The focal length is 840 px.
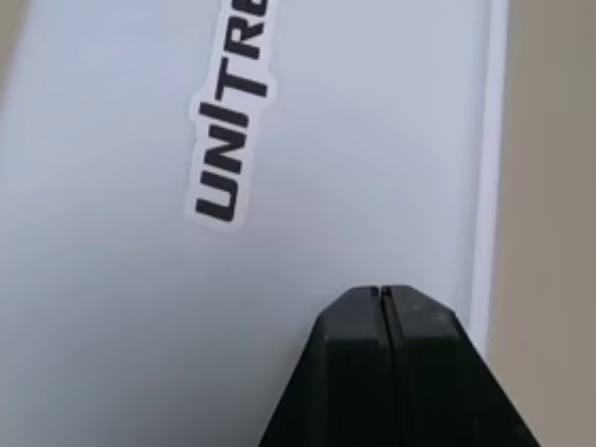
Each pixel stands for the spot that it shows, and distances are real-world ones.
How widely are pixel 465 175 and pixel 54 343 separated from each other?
7.7cm

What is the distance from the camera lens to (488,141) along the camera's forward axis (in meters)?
0.162

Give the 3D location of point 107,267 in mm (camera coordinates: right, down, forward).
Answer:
(-31, 7, 137)

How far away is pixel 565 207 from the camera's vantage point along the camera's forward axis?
0.161 metres

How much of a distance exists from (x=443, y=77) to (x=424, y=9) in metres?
0.015

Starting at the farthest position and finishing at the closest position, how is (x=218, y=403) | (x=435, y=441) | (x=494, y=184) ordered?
(x=494, y=184) > (x=218, y=403) > (x=435, y=441)

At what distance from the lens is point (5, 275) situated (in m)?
0.137

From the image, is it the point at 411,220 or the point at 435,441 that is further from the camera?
the point at 411,220

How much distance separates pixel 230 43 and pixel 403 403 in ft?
0.291

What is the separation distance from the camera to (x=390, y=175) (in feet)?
0.488

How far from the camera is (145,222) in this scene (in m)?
0.141

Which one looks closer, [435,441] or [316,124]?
[435,441]

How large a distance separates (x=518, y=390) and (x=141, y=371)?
66 mm

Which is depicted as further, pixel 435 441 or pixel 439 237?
pixel 439 237

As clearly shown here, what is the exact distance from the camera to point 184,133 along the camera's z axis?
148 millimetres

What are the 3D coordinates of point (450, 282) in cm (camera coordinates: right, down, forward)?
(2.6, 1.0, 14.2)

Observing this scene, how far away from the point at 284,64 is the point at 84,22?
0.122 ft

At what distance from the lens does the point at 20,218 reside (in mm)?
140

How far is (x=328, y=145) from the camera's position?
0.150 metres

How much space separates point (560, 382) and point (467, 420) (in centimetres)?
7.0

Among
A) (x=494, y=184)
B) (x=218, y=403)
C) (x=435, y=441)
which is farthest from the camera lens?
(x=494, y=184)

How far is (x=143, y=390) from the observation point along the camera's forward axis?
0.425ft

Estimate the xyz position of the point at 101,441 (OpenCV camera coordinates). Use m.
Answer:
(-0.030, 0.033, 0.126)
